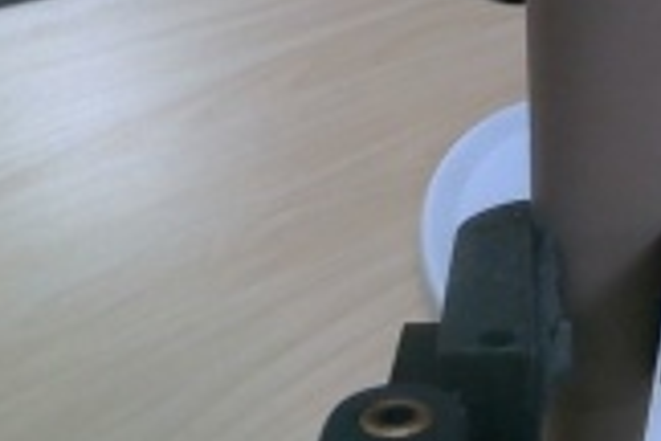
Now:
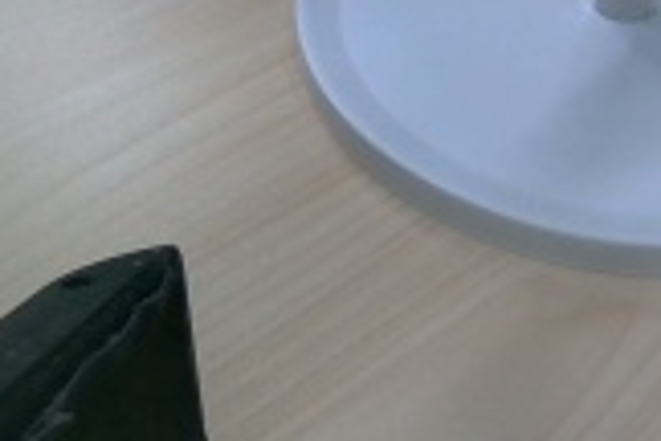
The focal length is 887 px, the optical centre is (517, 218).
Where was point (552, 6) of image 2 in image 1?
hidden
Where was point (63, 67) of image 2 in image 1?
[228, 269]
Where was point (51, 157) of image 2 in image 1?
[224, 356]
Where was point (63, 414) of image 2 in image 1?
on the gripper
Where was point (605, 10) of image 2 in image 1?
out of view
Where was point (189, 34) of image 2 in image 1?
[329, 244]
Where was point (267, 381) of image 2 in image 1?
out of view
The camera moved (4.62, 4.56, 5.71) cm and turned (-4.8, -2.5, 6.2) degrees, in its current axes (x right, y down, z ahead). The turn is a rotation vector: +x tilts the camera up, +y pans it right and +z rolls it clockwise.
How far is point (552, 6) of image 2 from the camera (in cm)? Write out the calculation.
Match in image 1: hidden, so can't triangulate
Depth by eye ≈ 28.4 cm
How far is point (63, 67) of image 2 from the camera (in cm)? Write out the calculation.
Match in image 1: (228, 269)
Lens distortion: small
Corrected for the turn = (228, 269) rotated by (4.8, 2.5, -6.2) degrees = (274, 223)
Parallax in x = 274 − 63 = 211 px
Pixels from centre = 274 − 517 = -243 px
Depth = (focal length × move right − pixels from centre × move ahead) ÷ parallax = (887 × 4.62 − (-243) × 5.71) ÷ 211 = (4097.94 − (-1387.53)) ÷ 211 = 5485.47 ÷ 211 = 26.0 cm
